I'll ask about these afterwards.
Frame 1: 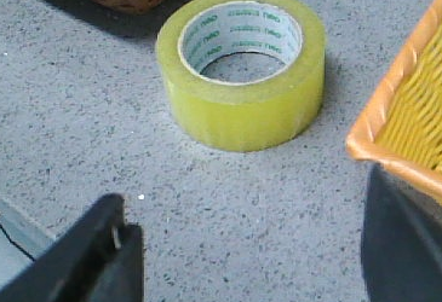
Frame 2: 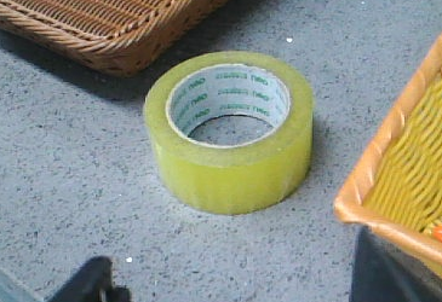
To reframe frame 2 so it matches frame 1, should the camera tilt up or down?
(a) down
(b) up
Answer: a
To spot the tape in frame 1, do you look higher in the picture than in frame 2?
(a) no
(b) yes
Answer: b
